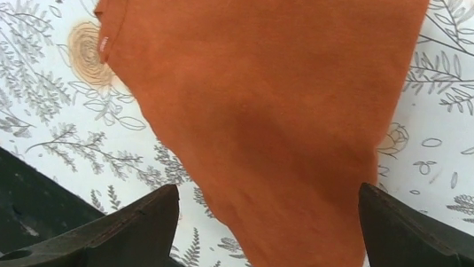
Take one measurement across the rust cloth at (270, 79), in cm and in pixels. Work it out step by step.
Actual size ≈ 16.0 cm
Endpoints: (100, 35), (393, 112)
Size in pixels = √((393 − 100)² + (112 − 35)²) = 303 px
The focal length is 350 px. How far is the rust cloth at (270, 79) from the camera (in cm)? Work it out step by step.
Distance = focal length × actual size / size in pixels = 350 × 16.0 / 303 = 18.5 cm
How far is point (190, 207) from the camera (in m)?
0.231
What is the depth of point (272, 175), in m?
0.192
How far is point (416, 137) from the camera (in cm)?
16.8
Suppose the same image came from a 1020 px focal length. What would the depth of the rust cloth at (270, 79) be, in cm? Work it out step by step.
Distance = focal length × actual size / size in pixels = 1020 × 16.0 / 303 = 53.9 cm
